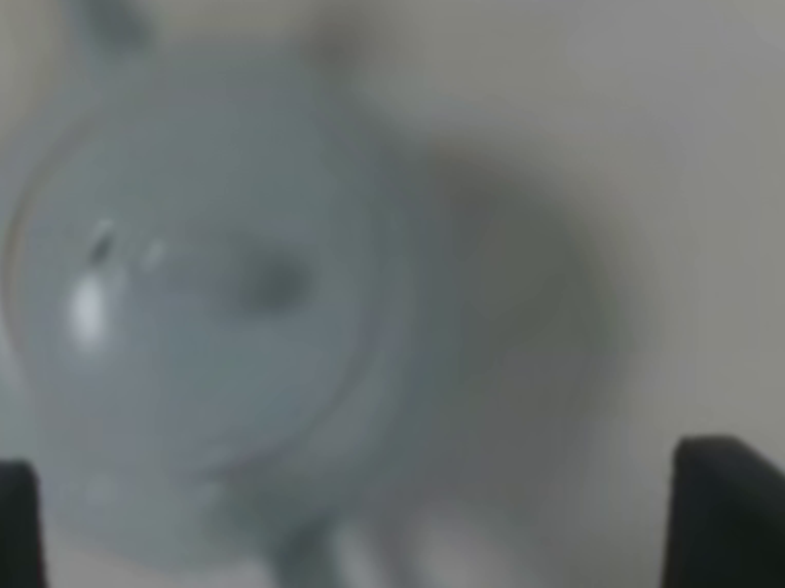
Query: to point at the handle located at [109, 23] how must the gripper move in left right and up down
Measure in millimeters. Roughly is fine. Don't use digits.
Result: left thirty-five millimetres, up twelve millimetres
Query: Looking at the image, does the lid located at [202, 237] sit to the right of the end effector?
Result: no
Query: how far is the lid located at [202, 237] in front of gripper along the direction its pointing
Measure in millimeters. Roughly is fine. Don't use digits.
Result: one hundred five millimetres
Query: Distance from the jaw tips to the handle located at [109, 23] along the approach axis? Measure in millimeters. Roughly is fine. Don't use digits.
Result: one hundred twenty-nine millimetres
